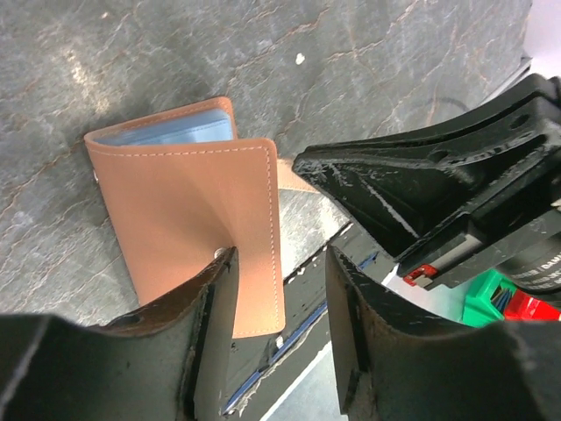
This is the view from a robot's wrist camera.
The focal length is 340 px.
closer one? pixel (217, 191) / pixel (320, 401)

pixel (217, 191)

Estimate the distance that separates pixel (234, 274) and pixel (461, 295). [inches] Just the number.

28.3

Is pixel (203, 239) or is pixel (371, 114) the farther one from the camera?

pixel (371, 114)

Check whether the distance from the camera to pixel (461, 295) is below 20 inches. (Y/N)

N

